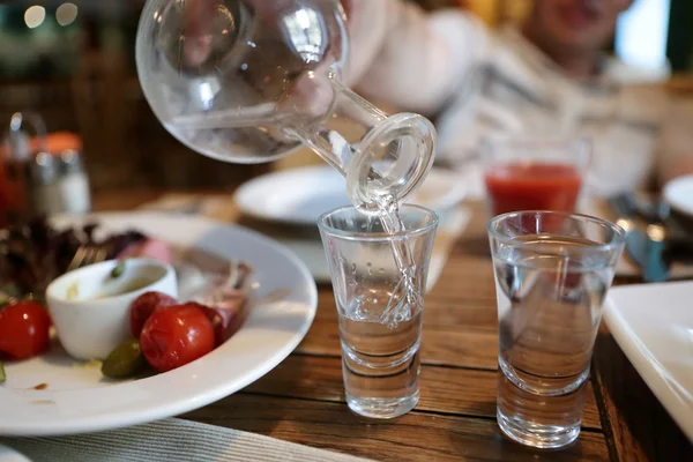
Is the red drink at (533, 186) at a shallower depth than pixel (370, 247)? No.
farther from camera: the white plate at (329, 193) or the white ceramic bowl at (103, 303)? It's the white plate.
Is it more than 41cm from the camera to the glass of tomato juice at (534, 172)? Yes.
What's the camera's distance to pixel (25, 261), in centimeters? Close to 54cm.
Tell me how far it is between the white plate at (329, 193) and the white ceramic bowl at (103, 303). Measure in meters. They're about 0.32m apart.
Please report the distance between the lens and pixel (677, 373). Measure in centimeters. I'd say 38cm.
